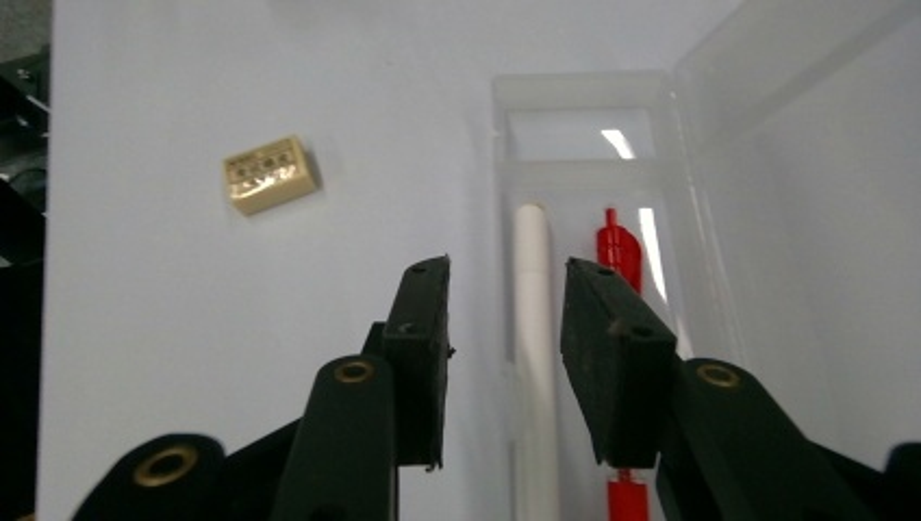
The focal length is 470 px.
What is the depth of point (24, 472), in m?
0.260
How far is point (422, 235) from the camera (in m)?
0.187
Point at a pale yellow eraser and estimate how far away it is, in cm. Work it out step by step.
Pixel: (266, 172)
Endpoints: (229, 190), (304, 162)
Size in pixels = sqrt((304 - 229)^2 + (190 - 162)^2) = 80 px
Actual size: about 3.1 cm
Depth = focal length * actual size / size in pixels = 470 * 3.1 / 80 = 18.2 cm
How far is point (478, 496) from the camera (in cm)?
15.1
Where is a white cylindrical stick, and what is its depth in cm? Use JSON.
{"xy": [535, 443], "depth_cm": 14.5}
